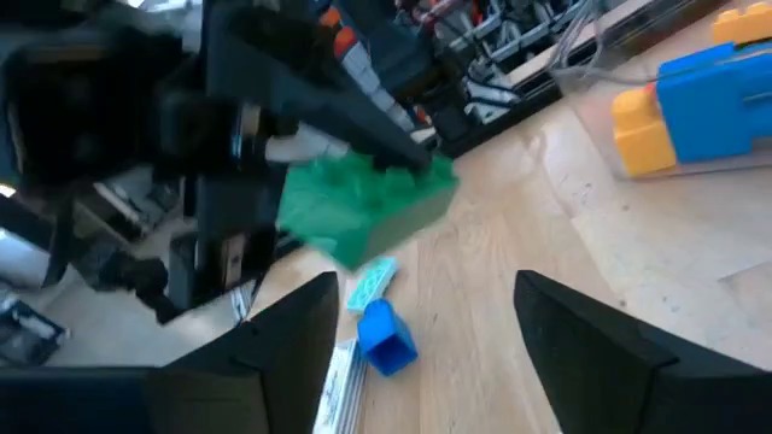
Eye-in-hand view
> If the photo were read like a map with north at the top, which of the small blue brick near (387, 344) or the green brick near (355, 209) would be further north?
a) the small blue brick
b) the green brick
b) the green brick
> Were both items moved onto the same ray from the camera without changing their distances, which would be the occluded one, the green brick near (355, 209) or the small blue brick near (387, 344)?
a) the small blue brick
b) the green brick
a) the small blue brick
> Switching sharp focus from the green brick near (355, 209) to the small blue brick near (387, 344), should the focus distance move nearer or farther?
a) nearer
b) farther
b) farther
